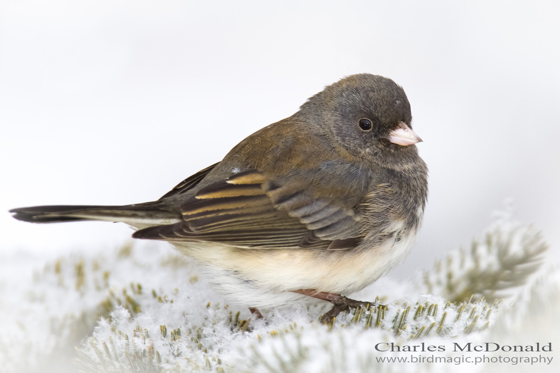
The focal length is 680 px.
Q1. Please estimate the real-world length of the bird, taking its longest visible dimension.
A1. Somewhere around 13 centimeters.

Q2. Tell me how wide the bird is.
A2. 7 centimeters or so.

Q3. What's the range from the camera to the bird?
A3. Depth: 22 centimeters.

